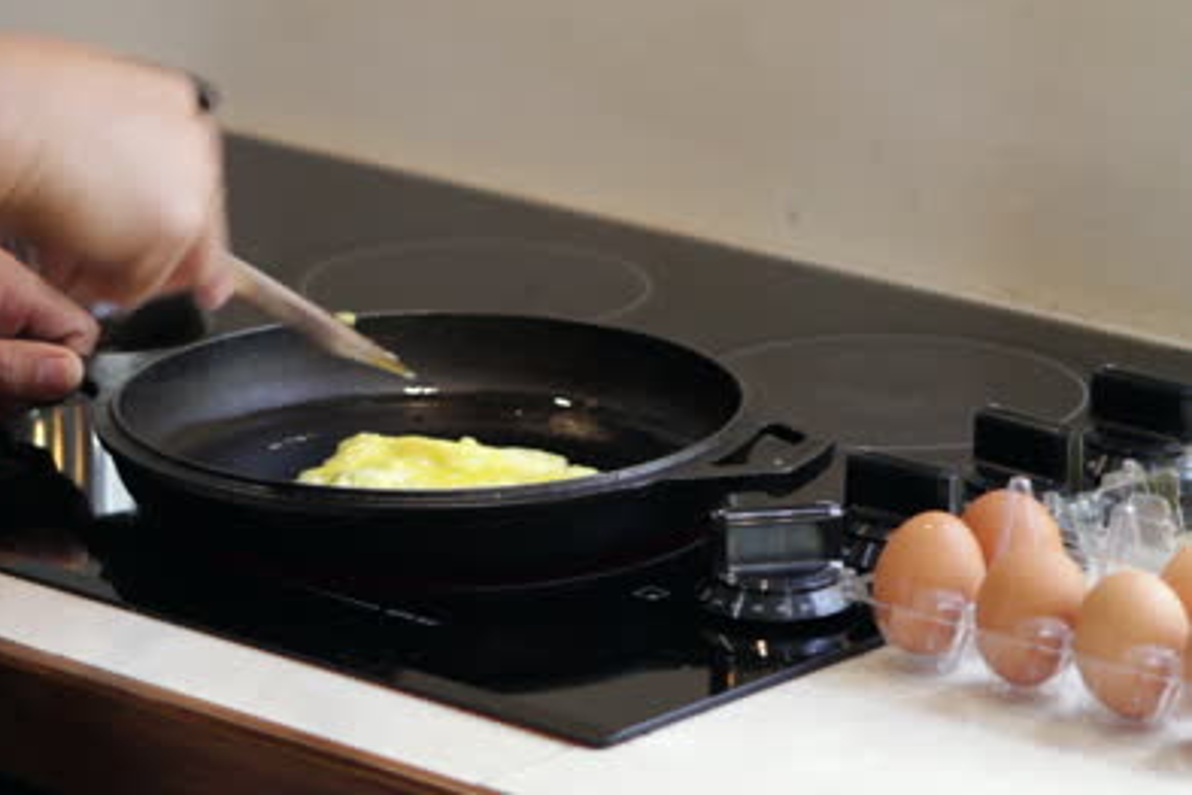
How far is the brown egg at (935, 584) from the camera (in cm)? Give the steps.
Endpoints: (928, 511), (928, 656)
Actual size ≈ 5.7 cm
Size in pixels = 656 - 511 = 145 px
Focal length ≈ 3900 px
Depth = focal length × actual size / size in pixels = 3900 × 5.7 / 145 = 153.3 cm
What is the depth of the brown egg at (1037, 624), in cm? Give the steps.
Endpoints: (1030, 544), (1030, 687)
Actual size ≈ 5.5 cm
Size in pixels = 687 - 544 = 143 px
Depth = focal length × actual size / size in pixels = 3900 × 5.5 / 143 = 150.0 cm
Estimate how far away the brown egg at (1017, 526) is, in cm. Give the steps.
Endpoints: (970, 531), (1050, 513)
Actual size ≈ 3.3 cm
Size in pixels = √((1050 - 970)² + (531 - 513)²) = 82 px
Depth = focal length × actual size / size in pixels = 3900 × 3.3 / 82 = 157.0 cm
